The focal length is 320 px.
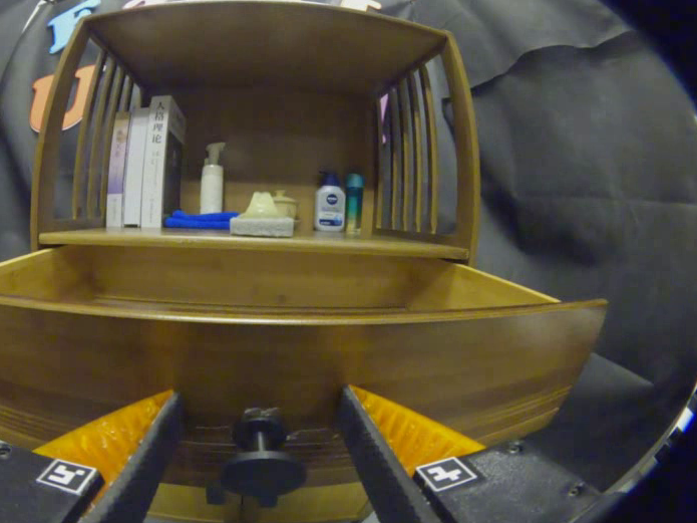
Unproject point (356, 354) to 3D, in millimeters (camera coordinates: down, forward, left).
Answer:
(47, 140, -5)

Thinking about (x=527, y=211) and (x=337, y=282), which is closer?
(x=337, y=282)

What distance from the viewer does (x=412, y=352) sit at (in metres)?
0.149

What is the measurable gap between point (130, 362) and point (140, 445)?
50 mm

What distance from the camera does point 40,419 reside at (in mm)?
95

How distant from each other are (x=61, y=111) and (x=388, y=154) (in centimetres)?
58.7

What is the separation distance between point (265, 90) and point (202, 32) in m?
0.272

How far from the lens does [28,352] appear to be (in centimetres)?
9.1

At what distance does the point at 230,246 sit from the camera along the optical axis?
30.9cm

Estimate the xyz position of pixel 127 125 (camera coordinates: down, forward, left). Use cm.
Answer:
(-27.6, 40.7, 35.4)

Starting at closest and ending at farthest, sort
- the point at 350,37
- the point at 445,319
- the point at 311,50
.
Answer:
the point at 445,319
the point at 350,37
the point at 311,50

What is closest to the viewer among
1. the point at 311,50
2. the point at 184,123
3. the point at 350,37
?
the point at 350,37

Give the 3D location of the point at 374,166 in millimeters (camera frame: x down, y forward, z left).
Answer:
(-240, 693, -67)

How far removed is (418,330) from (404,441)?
0.203 ft

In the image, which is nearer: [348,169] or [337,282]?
[337,282]

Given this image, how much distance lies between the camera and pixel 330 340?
5.31 inches

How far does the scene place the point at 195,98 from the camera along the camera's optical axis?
1.856 feet

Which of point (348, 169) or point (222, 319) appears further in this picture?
point (348, 169)

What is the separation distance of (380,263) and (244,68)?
0.491 meters

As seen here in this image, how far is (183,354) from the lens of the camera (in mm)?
117

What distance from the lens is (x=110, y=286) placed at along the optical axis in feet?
1.199

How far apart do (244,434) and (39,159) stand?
1.258ft

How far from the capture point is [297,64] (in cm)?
49.8
